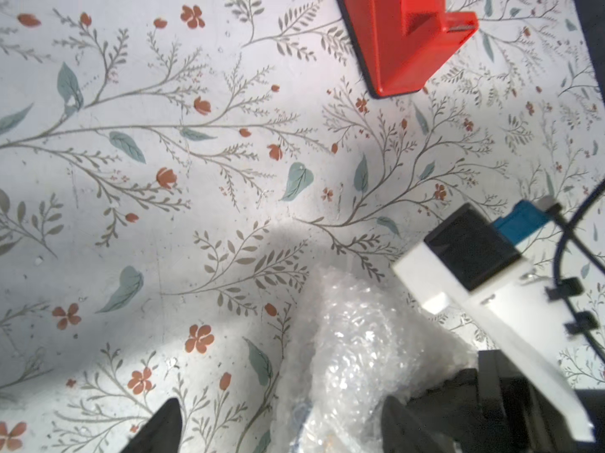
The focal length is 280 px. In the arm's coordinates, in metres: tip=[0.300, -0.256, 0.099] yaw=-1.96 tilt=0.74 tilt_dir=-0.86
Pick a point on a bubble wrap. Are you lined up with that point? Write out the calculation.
Bubble wrap: pixel (365, 350)
Spot straight below the gripper: (225, 363)
Error right in the picture: about 0.062 m
Error up in the picture: about 0.010 m
Picture right, in the arm's axes = (cos(yaw), sin(yaw)) = (cos(-1.96), sin(-1.96)) = (-0.379, -0.925)
Picture up, in the arm's axes = (-sin(yaw), cos(yaw)) = (0.925, -0.379)
Move = error right * picture right + error up * picture up = 0.062 * (-0.379, -0.925) + 0.010 * (0.925, -0.379) = (-0.014, -0.061) m
Goal = tip + move = (0.300, -0.256) + (-0.014, -0.061) = (0.286, -0.317) m
Length of the move = sqrt((-0.014)^2 + (-0.061)^2) = 0.063 m
Lined up (within 0.02 m)? 0.063 >= 0.02, so no
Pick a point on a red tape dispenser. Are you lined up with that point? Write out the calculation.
Red tape dispenser: pixel (407, 35)
Spot straight below the gripper: (225, 363)
Error right in the picture: about 0.117 m
Error up in the picture: about 0.216 m
Picture right, in the arm's axes = (cos(yaw), sin(yaw)) = (cos(-1.96), sin(-1.96)) = (-0.379, -0.925)
Picture up, in the arm's axes = (-sin(yaw), cos(yaw)) = (0.925, -0.379)
Move = error right * picture right + error up * picture up = 0.117 * (-0.379, -0.925) + 0.216 * (0.925, -0.379) = (0.155, -0.190) m
Goal = tip + move = (0.300, -0.256) + (0.155, -0.190) = (0.455, -0.446) m
Length of the move = sqrt(0.155^2 + (-0.190)^2) = 0.245 m
Lined up (within 0.02 m)? 0.245 >= 0.02, so no
